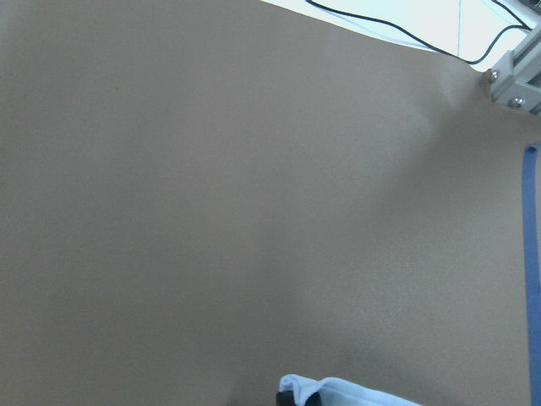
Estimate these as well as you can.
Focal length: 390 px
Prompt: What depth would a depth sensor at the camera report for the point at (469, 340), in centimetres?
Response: I'd estimate 21.7cm.

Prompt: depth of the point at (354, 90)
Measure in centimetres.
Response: Roughly 27.7cm.

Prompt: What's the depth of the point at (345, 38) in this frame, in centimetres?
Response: Approximately 29.7cm.

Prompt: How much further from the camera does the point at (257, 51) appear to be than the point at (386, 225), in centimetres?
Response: 3.8cm.

